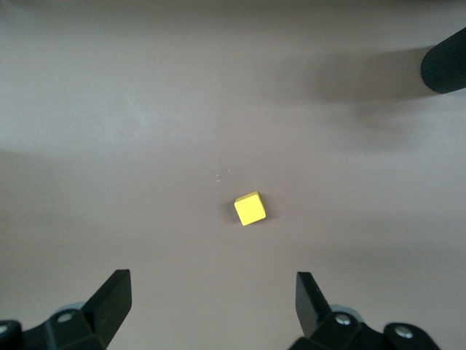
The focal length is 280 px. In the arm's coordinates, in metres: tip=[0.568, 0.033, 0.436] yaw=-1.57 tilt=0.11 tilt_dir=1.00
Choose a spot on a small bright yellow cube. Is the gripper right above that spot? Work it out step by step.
Small bright yellow cube: pixel (250, 207)
Where the gripper would land: (247, 192)
Gap right in the picture: about 0.006 m
Gap up in the picture: about -0.025 m
Picture right, in the arm's axes = (cos(yaw), sin(yaw)) = (cos(-1.57), sin(-1.57)) = (0.001, -1.000)
Picture up, in the arm's axes = (-sin(yaw), cos(yaw)) = (1.000, 0.001)
Move = gap right * picture right + gap up * picture up = 0.006 * (0.001, -1.000) + (-0.025) * (1.000, 0.001) = (-0.025, -0.006) m
Goal = tip + move = (0.568, 0.033) + (-0.025, -0.006) = (0.543, 0.027) m
Distance to move = sqrt((-0.025)^2 + (-0.006)^2) = 0.026 m
Lined up (within 0.02 m)? 0.026 >= 0.02, so no
